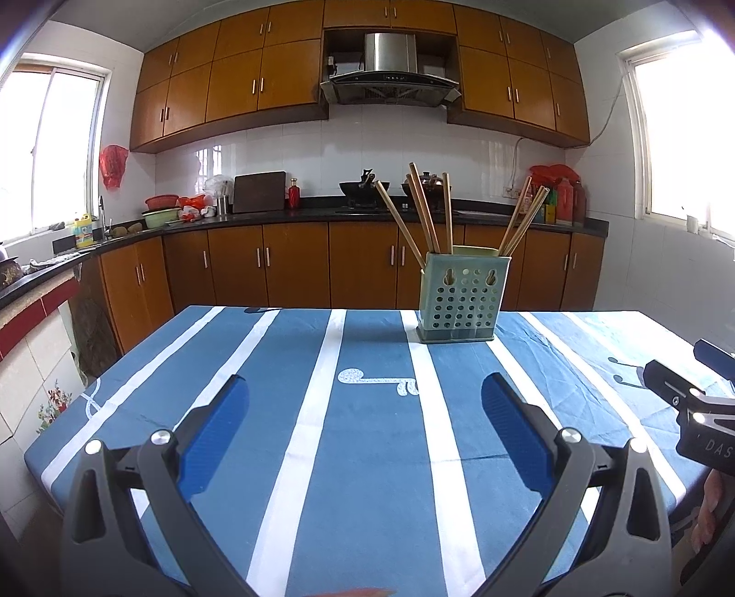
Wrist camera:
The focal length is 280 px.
please estimate depth for point (x=317, y=134)
In meters, please.
=> 1.84 meters
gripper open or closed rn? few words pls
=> open, fingers apart
Need the farther of point (x=330, y=397) and point (x=390, y=267) from the camera.
=> Point (x=390, y=267)
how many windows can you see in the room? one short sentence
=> There are two windows.
Which is the more distant of the green perforated utensil holder near (x=463, y=296) and point (x=424, y=444)?
=> The green perforated utensil holder near (x=463, y=296)
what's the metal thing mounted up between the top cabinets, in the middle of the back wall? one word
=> hood
Depth order question: does point (x=213, y=124) come after point (x=136, y=337) going away from the camera? Write 1 for yes and 0 for no.
=> 1
